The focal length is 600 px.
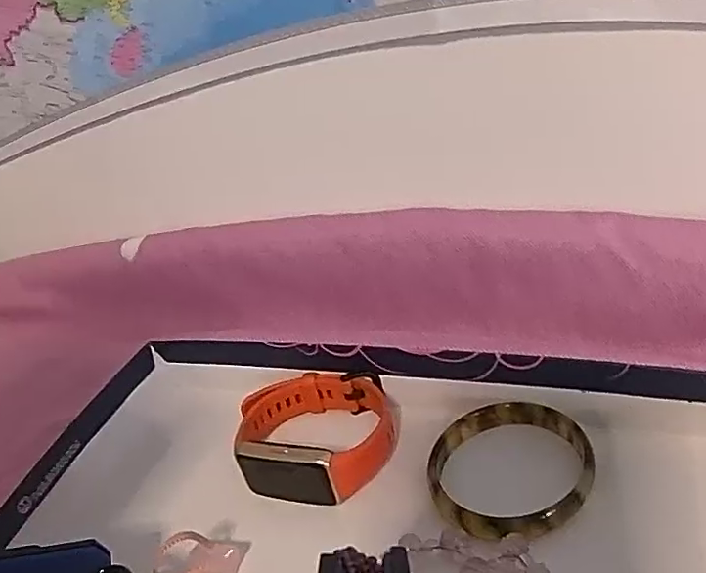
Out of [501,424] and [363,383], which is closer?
[501,424]

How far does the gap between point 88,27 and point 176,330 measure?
0.730 ft

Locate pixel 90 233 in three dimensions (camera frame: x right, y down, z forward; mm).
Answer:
(-217, -53, 468)

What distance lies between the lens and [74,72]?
0.380m

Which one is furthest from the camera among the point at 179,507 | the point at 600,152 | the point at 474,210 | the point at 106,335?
the point at 106,335

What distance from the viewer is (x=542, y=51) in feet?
0.840

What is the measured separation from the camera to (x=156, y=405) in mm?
304

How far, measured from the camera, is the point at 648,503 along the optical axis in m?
0.179

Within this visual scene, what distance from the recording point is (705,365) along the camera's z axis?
0.845ft

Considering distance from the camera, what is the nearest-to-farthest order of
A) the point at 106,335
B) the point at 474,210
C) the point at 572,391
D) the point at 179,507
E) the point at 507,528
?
the point at 507,528 → the point at 572,391 → the point at 179,507 → the point at 474,210 → the point at 106,335

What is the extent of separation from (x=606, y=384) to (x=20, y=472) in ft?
1.018

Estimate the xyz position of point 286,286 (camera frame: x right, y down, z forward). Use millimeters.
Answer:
(-40, -1, 368)

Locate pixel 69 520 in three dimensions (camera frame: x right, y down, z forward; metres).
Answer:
(-0.133, 0.103, 0.240)

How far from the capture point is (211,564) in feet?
0.654

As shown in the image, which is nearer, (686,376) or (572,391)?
(686,376)

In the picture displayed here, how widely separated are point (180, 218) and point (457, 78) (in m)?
0.223

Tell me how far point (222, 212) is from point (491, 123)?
19.1cm

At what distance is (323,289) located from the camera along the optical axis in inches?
14.01

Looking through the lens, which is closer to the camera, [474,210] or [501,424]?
[501,424]

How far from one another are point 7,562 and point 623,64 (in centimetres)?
31.6

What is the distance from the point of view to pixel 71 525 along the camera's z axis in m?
0.239

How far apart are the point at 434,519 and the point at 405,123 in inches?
7.90

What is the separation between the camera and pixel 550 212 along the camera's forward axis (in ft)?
0.956
